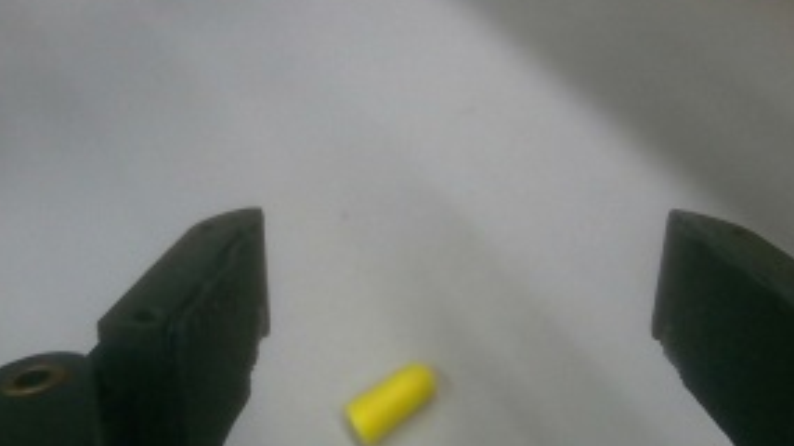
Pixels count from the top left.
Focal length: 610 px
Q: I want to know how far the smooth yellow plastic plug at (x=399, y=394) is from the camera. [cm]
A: Around 15.5 cm
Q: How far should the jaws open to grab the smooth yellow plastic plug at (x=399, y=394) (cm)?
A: Around 1.1 cm
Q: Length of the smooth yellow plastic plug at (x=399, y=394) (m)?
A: Around 0.025 m
